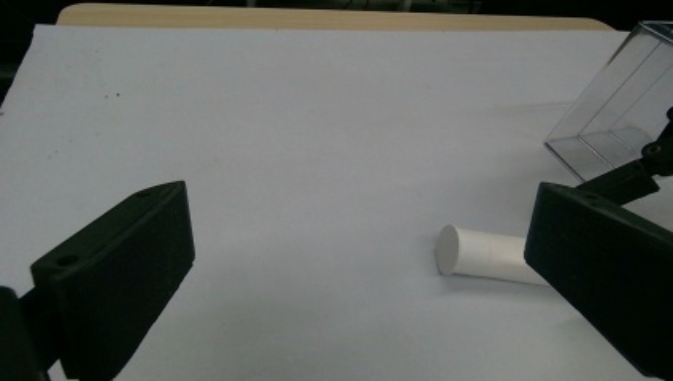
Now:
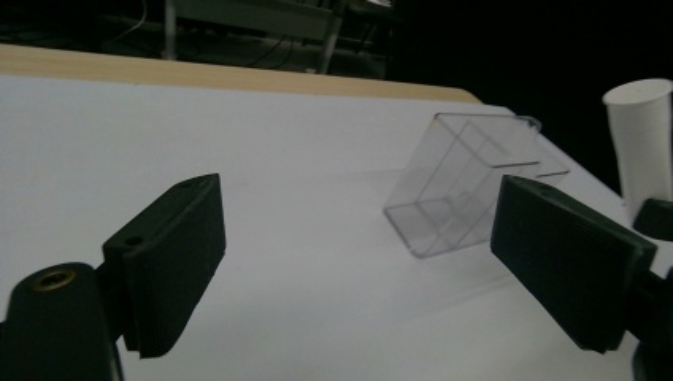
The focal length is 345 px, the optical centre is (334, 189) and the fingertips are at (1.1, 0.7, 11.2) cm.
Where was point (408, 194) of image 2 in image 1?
[572, 127]
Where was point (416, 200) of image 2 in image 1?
[579, 134]
